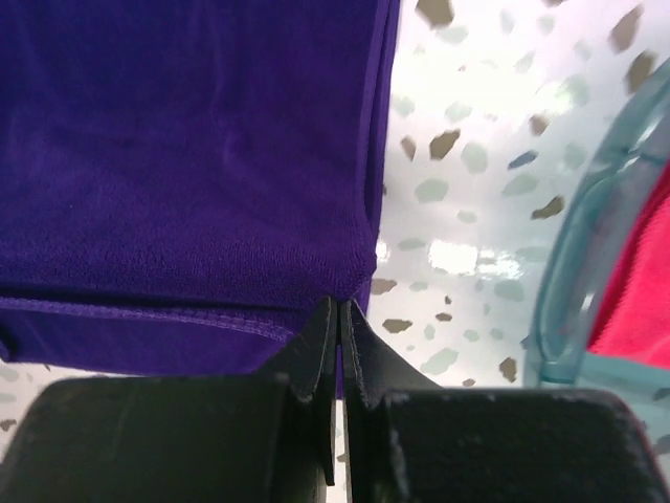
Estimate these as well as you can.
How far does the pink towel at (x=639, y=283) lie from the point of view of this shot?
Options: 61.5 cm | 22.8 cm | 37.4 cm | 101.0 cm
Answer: 22.8 cm
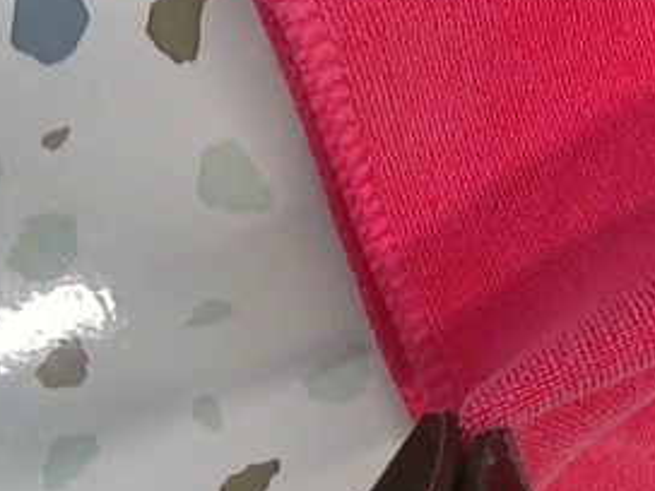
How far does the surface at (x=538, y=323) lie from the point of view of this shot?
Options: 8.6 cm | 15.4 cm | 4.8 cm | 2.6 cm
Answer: 15.4 cm
